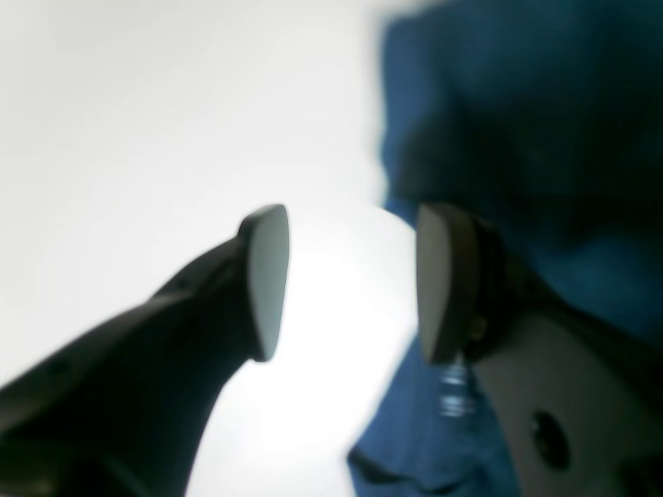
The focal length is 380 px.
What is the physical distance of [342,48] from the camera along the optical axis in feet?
0.562

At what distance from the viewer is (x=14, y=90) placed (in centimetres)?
30.5

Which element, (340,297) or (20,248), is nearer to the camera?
(340,297)

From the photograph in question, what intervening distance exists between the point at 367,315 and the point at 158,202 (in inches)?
5.81

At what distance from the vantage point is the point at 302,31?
180 millimetres

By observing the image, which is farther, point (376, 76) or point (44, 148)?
point (44, 148)

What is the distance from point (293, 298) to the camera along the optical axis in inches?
7.73

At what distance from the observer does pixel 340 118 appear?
0.577 feet

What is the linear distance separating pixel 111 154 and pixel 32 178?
94 millimetres

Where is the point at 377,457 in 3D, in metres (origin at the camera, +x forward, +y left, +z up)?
(0.183, -0.023, -0.103)

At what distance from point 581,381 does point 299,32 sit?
18.4cm

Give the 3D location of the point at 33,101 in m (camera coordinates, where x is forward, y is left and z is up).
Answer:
(0.294, 0.222, 0.110)

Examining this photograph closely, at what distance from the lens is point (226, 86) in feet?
0.668

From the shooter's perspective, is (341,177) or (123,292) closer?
(341,177)

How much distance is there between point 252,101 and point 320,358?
0.137 meters

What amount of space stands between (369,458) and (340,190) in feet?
0.439

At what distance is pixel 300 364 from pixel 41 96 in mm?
277

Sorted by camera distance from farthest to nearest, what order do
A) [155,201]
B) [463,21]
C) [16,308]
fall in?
[16,308], [155,201], [463,21]

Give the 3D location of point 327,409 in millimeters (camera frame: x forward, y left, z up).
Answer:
(192, 2, -83)

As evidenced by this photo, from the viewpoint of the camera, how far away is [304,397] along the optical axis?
7.76 inches

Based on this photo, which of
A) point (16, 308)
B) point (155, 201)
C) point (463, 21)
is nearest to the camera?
point (463, 21)

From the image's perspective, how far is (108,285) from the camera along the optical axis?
266 mm

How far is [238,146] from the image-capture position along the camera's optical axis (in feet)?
0.669
